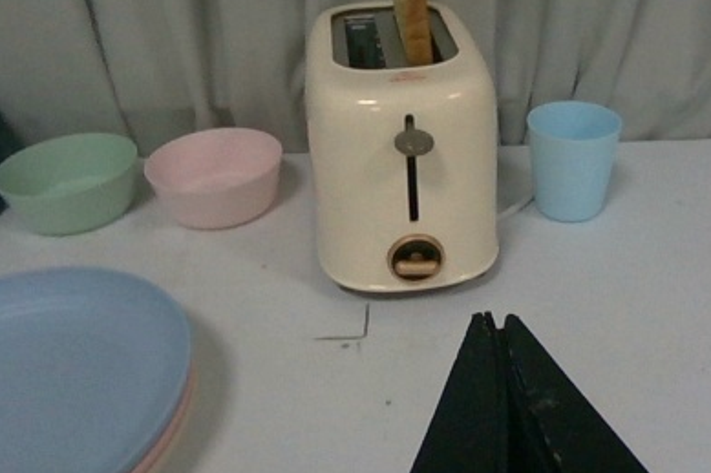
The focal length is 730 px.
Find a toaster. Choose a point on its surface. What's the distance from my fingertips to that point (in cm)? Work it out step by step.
Where the fingertips would meet: pixel (463, 327), depth ≈ 10.0 cm
Toaster: pixel (403, 136), depth ≈ 44.2 cm
Forward = object depth − fingertip depth = 44.2 − 10.0 = 34.2 cm
Right of the fingertips ≈ -1.0 cm
Down from the fingertips ≈ -4.0 cm
Straight-line distance = √(forward² + right² + down²) = √(34.2² + (-1.0)² + (-4.0)²) = 34.4 cm
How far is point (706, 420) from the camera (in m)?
0.422
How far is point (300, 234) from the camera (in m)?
0.608
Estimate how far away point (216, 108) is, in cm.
69.9
